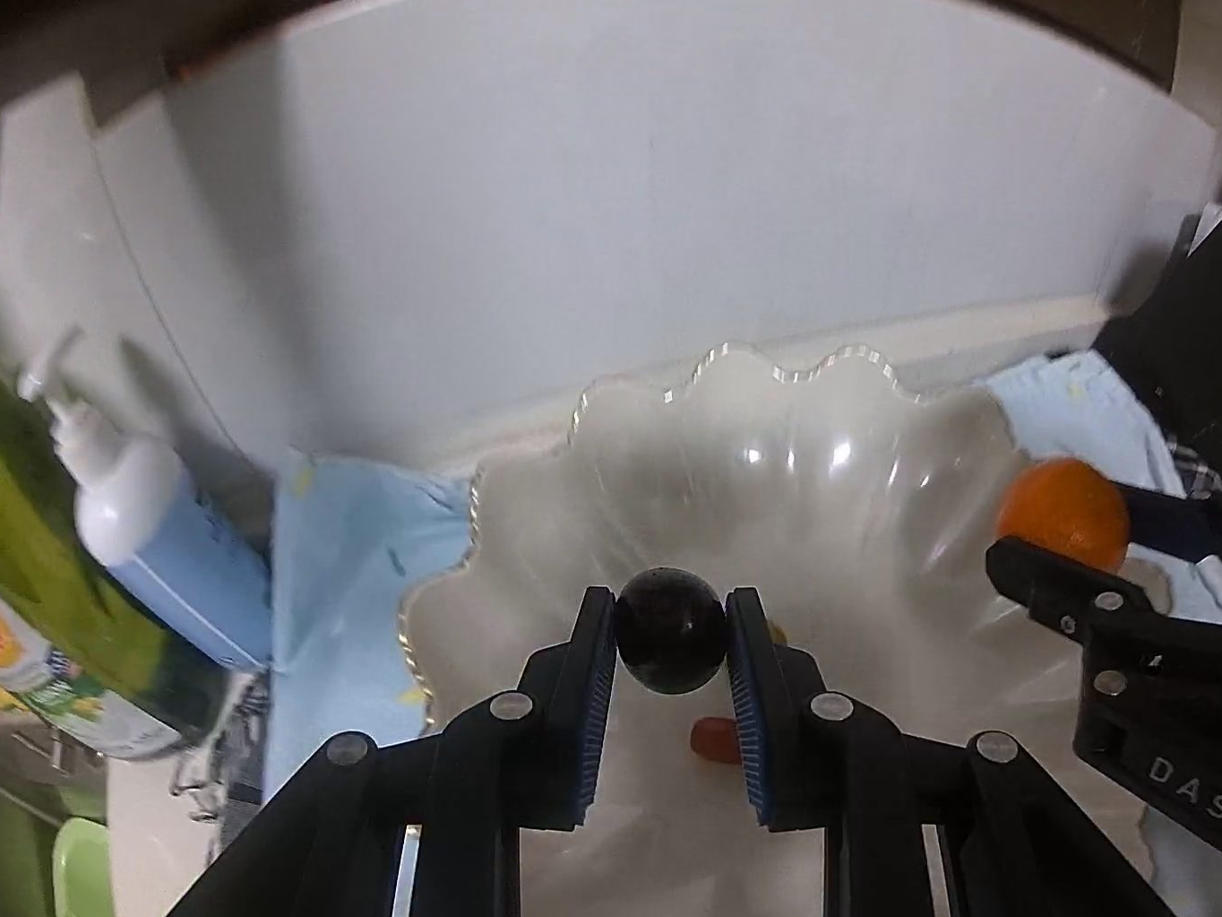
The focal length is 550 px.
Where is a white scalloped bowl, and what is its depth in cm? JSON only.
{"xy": [843, 495], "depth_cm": 25.0}
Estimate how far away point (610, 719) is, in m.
0.195
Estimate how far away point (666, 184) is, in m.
0.195
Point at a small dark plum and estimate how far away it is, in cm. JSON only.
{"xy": [674, 636], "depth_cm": 10.9}
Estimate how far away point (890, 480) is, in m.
0.246
